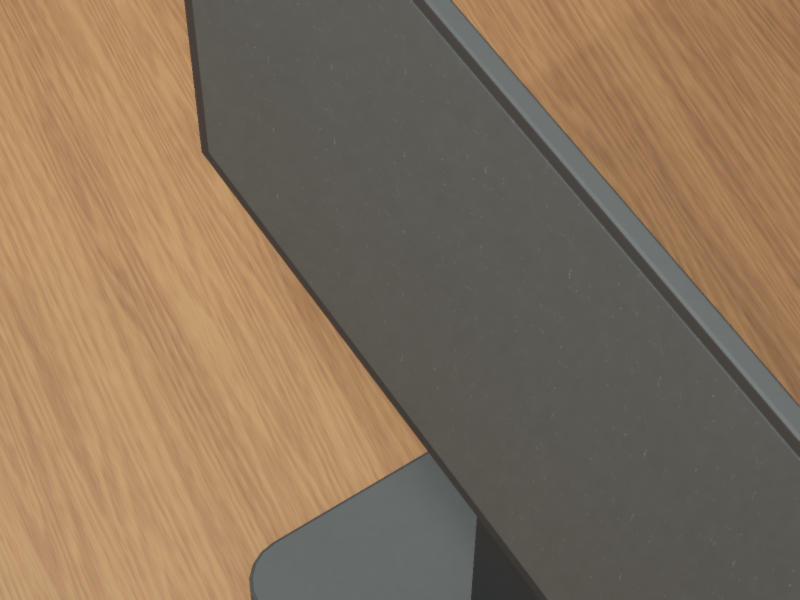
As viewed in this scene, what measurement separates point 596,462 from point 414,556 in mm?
313

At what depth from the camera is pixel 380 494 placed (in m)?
1.207

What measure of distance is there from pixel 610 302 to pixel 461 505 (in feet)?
1.370

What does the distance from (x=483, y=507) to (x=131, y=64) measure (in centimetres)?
43.6

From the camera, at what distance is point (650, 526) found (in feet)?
2.868

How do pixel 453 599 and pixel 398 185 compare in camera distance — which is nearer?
pixel 398 185

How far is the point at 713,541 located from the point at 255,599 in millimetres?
400

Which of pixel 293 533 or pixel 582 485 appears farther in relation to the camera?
pixel 293 533

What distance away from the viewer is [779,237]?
4.276 ft

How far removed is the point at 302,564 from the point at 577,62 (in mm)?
359

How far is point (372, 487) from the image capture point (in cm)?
121.0

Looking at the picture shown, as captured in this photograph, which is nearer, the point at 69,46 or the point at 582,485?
the point at 582,485

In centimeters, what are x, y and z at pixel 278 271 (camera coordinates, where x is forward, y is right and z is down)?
(129.0, -6.6, -1.6)

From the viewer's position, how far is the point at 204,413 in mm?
1243

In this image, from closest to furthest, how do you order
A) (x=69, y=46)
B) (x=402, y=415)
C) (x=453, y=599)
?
(x=402, y=415)
(x=453, y=599)
(x=69, y=46)

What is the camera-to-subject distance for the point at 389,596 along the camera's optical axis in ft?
3.863

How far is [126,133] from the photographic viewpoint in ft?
4.390

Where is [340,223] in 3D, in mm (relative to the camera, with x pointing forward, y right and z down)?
(1024, -26, -33)

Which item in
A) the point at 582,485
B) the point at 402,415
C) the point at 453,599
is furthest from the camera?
the point at 453,599

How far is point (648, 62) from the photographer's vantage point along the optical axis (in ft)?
4.483

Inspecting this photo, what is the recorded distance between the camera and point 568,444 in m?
0.908

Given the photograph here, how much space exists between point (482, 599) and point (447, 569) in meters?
0.035

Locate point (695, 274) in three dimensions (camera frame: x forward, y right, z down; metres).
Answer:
(1.290, 0.162, -0.014)
